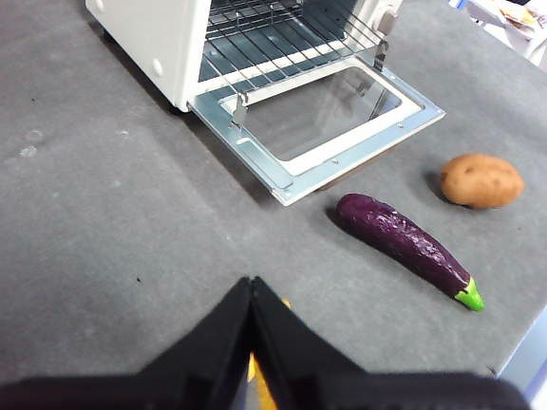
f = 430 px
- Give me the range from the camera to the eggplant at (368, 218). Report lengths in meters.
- About 0.433 meters.
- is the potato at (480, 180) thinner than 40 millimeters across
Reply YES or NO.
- NO
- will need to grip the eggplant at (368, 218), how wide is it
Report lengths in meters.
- I'd estimate 0.038 meters.
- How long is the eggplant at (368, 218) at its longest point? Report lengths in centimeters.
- 15.4 centimeters end to end.
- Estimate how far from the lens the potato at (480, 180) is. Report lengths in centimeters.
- Around 48.6 centimeters.
